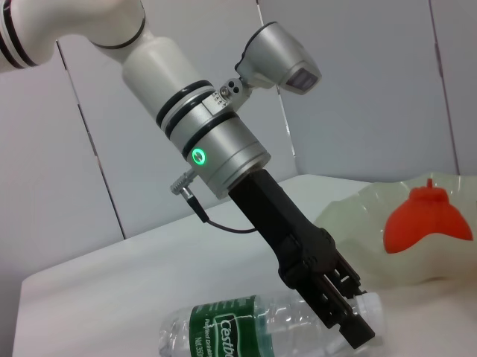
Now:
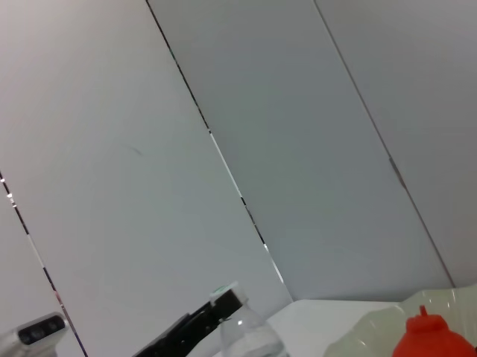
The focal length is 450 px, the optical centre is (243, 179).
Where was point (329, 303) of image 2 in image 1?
[334, 180]
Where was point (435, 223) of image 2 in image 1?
[460, 117]
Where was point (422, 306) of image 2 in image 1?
[429, 179]
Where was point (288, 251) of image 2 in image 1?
[306, 126]
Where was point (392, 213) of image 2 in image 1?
[420, 102]
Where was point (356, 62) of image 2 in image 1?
out of view
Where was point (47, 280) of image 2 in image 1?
[76, 104]
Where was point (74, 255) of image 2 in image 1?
[103, 86]
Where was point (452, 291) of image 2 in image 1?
[459, 177]
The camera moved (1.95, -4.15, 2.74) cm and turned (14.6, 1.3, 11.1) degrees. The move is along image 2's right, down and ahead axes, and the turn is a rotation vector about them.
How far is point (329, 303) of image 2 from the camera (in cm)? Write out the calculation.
In image 1: (334, 180)
Lens distortion: small
Corrected for the turn = (334, 180) rotated by (-14.6, -1.3, -11.1) degrees = (336, 279)
Parallax in y = 279 - 303 = -24 px
Pixels from centre = 279 - 179 = 100 px
Depth = (focal length × move down - pixels from centre × move ahead) / parallax = (450 × (-4.15) - 100 × 2.74) / (-24) = (-1867.5 - 274) / (-24) = -2141.5 / (-24) = 89.2 cm
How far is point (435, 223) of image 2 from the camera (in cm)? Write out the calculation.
In image 1: (460, 117)
Lens distortion: small
Corrected for the turn = (460, 117) rotated by (-14.6, -1.3, -11.1) degrees = (440, 193)
Parallax in y = 193 - 223 = -30 px
Pixels from centre = 193 - 179 = 14 px
Depth = (focal length × move down - pixels from centre × move ahead) / parallax = (450 × (-4.15) - 14 × 2.74) / (-30) = (-1867.5 - 38.36) / (-30) = -1905.86 / (-30) = 63.5 cm
